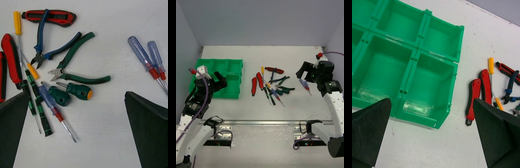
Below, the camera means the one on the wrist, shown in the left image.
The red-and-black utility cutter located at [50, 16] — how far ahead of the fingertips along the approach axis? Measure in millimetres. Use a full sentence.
The remaining forward travel before the fingers are even with the red-and-black utility cutter located at [50, 16] is 295 mm.

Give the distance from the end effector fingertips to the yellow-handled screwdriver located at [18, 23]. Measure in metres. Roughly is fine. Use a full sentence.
The distance separating the yellow-handled screwdriver located at [18, 23] from the fingertips is 0.37 m.

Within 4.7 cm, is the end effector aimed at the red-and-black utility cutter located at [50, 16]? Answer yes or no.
no

